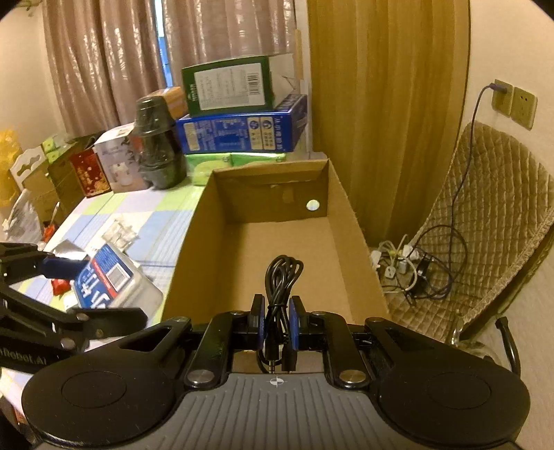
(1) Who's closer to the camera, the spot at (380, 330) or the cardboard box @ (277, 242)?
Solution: The spot at (380, 330)
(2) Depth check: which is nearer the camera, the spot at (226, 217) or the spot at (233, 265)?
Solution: The spot at (233, 265)
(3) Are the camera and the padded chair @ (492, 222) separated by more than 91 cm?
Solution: Nope
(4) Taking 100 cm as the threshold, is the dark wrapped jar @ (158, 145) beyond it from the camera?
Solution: Nope
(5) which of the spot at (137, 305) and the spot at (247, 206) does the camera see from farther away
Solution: The spot at (247, 206)
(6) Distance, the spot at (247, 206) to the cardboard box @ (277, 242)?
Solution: 9.4 cm
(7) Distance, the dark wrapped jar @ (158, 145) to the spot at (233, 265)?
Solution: 39.0 cm
